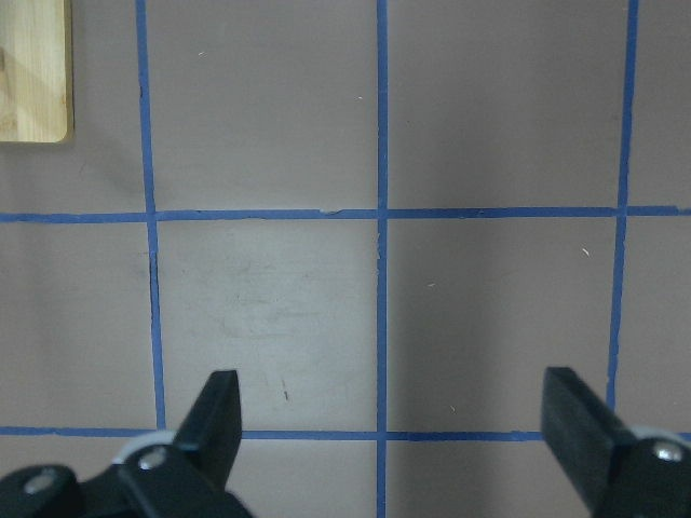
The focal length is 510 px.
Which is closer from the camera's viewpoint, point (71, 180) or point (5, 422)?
point (71, 180)

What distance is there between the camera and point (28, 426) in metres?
0.555

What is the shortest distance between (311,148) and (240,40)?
0.414ft

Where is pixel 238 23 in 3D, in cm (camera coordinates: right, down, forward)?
(-11.4, -23.0, 49.6)

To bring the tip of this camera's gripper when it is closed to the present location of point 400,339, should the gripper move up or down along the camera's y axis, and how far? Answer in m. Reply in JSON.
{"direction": "down", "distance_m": 0.048}

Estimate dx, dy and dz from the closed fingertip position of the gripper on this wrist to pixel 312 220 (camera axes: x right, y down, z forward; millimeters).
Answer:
(-54, -76, 358)

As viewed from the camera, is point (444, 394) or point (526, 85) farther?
point (444, 394)

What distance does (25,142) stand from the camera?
516mm

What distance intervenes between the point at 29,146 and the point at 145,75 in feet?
0.469

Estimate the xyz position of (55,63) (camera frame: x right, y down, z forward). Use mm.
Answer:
(-299, -194, 503)

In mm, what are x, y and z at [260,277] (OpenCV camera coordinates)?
(-97, 22, 526)

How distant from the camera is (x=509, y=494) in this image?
545 millimetres

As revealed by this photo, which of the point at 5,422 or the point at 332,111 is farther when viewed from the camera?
the point at 5,422

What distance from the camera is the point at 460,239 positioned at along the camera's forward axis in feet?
1.686

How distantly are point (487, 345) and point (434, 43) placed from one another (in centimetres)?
30.9

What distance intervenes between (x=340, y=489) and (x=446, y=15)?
0.503 m

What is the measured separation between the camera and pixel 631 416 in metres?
0.530

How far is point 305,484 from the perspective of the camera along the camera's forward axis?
1.810 ft

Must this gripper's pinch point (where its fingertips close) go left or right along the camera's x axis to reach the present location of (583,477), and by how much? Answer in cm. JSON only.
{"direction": "right", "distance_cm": 4.2}

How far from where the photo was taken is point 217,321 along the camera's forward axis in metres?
0.533

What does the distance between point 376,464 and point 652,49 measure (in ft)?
1.658

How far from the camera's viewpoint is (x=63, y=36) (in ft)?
1.638

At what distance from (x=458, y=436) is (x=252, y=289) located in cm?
26.9

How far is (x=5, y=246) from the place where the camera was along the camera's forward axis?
532 millimetres

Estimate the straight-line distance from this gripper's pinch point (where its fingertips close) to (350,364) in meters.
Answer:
0.382
